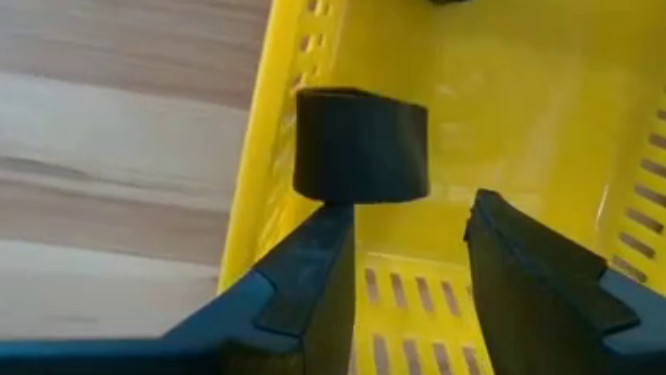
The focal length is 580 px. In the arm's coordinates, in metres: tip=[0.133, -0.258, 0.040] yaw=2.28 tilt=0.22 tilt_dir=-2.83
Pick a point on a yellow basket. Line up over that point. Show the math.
Yellow basket: at (638, 66)
Spot straight below the gripper: (389, 159)
Offset right in the picture ~ 0.068 m
Offset up in the picture ~ 0.026 m
Picture right, in the arm's axes = (cos(yaw), sin(yaw)) = (cos(2.28), sin(2.28)) = (-0.651, 0.759)
Picture up, in the arm's axes = (-sin(yaw), cos(yaw)) = (-0.759, -0.651)
Move = offset right * picture right + offset up * picture up = 0.068 * (-0.651, 0.759) + 0.026 * (-0.759, -0.651) = (-0.064, 0.035) m
Target = tip + move = (0.133, -0.258) + (-0.064, 0.035) = (0.069, -0.223) m
Distance to move = sqrt((-0.064)**2 + 0.035**2) = 0.073 m
Already lined up (within 0.02 m)? 0.073 >= 0.02, so no
